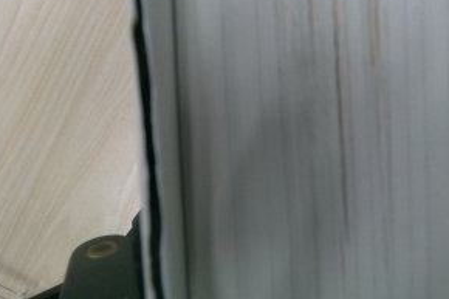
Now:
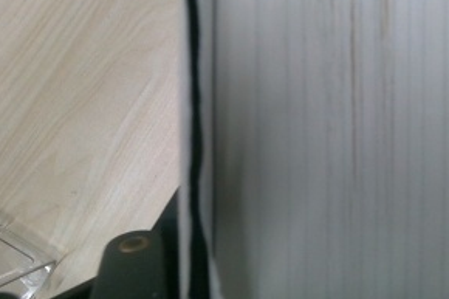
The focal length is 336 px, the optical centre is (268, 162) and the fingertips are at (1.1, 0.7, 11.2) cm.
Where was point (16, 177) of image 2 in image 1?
[35, 243]
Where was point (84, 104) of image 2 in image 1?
[90, 164]
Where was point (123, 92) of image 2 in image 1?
[125, 147]
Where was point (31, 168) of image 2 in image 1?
[48, 231]
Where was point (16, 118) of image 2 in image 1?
[28, 185]
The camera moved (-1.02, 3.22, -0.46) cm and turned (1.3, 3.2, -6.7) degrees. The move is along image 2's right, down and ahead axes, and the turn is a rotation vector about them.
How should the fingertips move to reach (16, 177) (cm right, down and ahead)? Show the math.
Same point in image 1: (35, 243)
Lens distortion: small
Without the rotation = (35, 243) rotated by (-1.3, -3.2, 6.7) degrees = (-4, 224)
Disparity in y = 224 - 177 = 47 px
Pixels from centre = 224 - 162 = 62 px
Depth = (focal length × move down - pixels from centre × move ahead) / disparity = (336 × 3.22 - 62 × (-0.46)) / 47 = (1081.92 - (-28.52)) / 47 = 1110.44 / 47 = 23.6 cm
Right of the camera ≈ -17.9 cm
Down from the camera ≈ 1.1 cm
Offset = (right, down, depth) - fingertips = (-17.9, 1.1, 23.6) - (1.1, 0.7, 11.2) = (-19.0, 0.4, 12.4) cm
Between the fingers? no
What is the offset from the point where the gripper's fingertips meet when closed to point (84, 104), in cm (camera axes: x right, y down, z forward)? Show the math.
Same point in image 1: (90, 164)
Lens distortion: small
Without the rotation = (90, 164) rotated by (-1.3, -3.2, 6.7) degrees = (66, 149)
Disparity in y = 149 - 104 = 45 px
Pixels from centre = 149 - 162 = -13 px
Depth = (focal length × move down - pixels from centre × move ahead) / disparity = (336 × 3.22 - (-13) × (-0.46)) / 45 = (1081.92 - 5.98) / 45 = 1075.94 / 45 = 23.9 cm
Right of the camera = (x - centre x) × depth / focal length = (84 - 268) × 23.9 / 336 = -13.1 cm
Down from the camera = (y - centre y) × depth / focal length = (104 - 162) × 23.9 / 336 = -4.1 cm
Offset = (right, down, depth) - fingertips = (-13.1, -4.1, 23.9) - (1.1, 0.7, 11.2) = (-14.2, -4.8, 12.7) cm
Between the fingers? no
